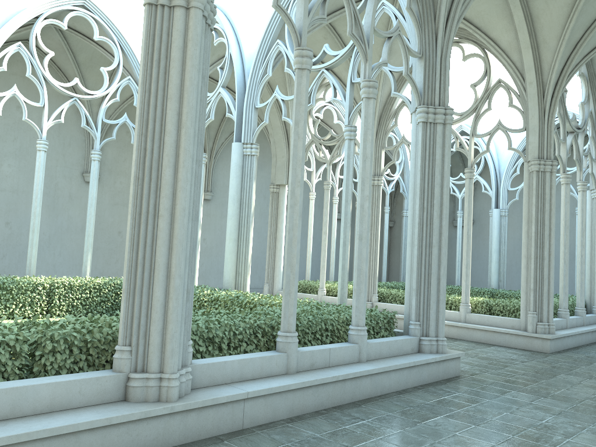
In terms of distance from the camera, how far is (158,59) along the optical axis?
4594 millimetres

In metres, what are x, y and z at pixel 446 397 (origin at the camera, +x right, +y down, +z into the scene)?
(1.86, 2.18, 6.46)

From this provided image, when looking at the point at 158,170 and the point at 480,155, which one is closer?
the point at 158,170

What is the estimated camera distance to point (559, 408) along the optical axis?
626 centimetres

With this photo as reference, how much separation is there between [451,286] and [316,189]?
7860 millimetres

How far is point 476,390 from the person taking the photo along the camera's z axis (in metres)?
6.93

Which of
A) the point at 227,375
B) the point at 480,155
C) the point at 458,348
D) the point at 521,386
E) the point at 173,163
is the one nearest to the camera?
the point at 173,163

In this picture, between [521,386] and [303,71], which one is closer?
[303,71]

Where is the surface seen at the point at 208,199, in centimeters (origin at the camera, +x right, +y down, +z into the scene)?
(-354, -93, 2031)

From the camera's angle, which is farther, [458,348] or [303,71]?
[458,348]

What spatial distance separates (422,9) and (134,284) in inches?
243

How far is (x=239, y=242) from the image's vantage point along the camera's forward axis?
11000 mm

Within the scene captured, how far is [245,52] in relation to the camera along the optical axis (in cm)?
1182

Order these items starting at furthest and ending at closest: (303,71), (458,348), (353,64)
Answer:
(458,348), (353,64), (303,71)

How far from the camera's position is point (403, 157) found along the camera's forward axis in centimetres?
2263

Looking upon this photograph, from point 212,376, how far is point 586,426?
4.03 m

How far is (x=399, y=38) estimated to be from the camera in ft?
24.9

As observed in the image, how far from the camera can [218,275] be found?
2064 cm

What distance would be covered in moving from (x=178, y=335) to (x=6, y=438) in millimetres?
1454

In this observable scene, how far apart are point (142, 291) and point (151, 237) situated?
0.47 m

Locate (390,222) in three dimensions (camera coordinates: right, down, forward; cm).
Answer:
(520, -5, 2893)

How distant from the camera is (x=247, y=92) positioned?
439 inches

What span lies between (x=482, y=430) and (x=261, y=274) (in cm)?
1738
